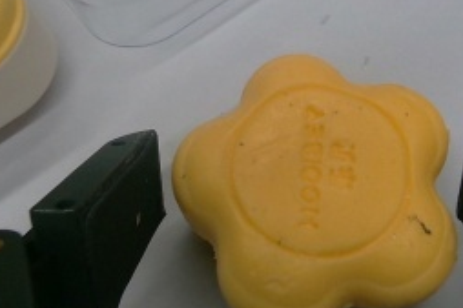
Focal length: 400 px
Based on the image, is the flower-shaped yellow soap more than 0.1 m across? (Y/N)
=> N
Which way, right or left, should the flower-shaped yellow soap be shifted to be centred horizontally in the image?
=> left
